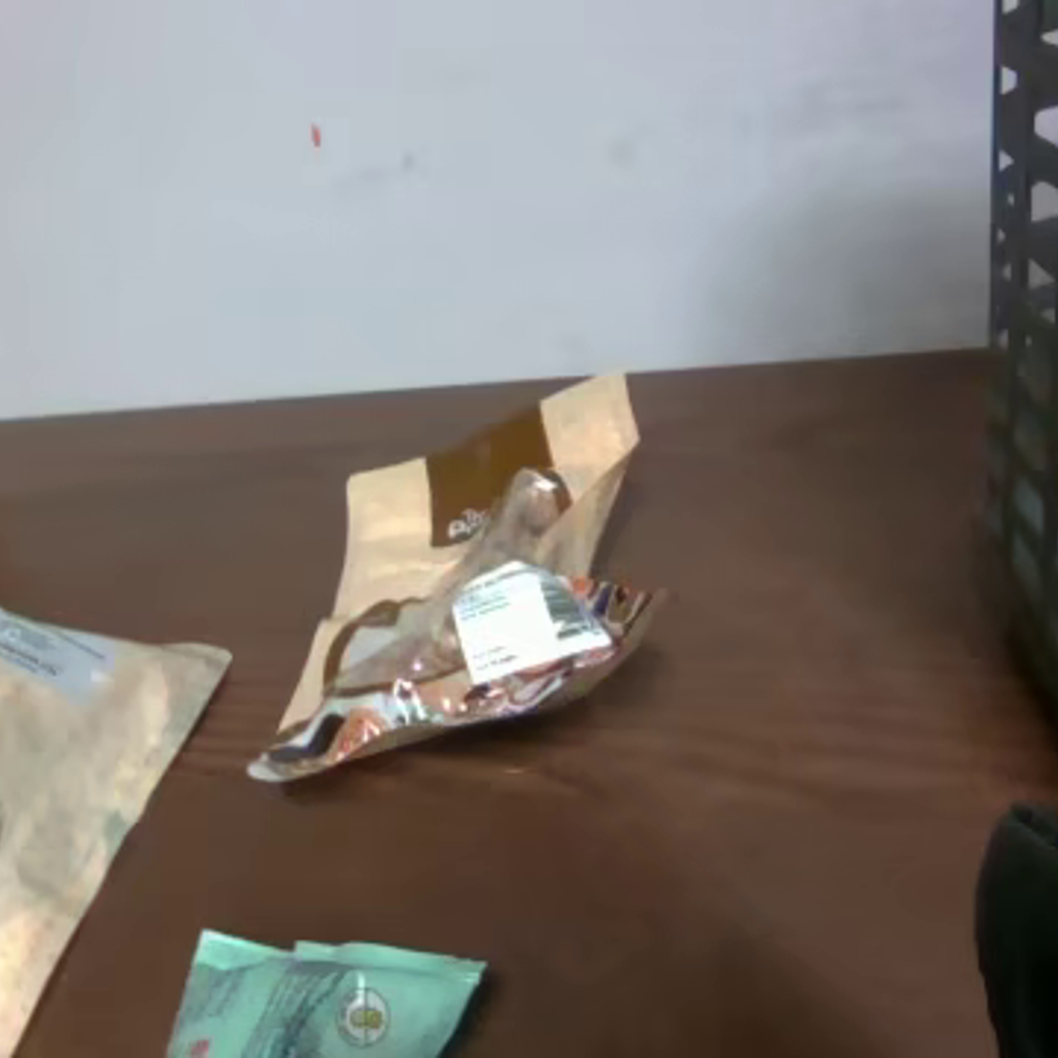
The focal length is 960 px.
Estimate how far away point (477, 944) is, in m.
0.282
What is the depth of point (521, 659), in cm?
32.5
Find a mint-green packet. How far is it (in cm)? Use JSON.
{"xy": [321, 1000], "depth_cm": 23.2}
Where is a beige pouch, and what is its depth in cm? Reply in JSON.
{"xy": [33, 721], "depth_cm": 35.4}
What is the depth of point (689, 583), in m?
0.415
